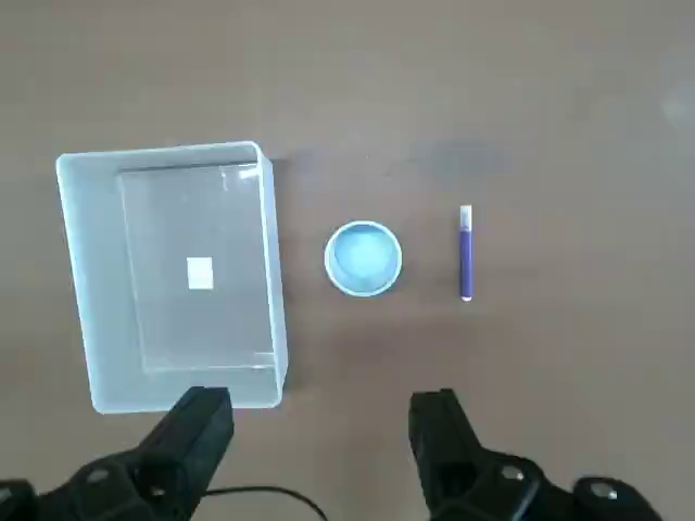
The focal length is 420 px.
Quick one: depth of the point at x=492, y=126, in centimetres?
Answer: 55.8 cm
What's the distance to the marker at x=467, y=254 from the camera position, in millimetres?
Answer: 576 mm
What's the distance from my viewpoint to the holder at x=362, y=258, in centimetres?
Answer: 58.6 cm
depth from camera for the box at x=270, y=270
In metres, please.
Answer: 0.529 m
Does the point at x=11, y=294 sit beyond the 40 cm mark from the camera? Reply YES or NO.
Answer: YES
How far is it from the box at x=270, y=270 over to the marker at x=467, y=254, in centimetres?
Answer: 26.6 cm
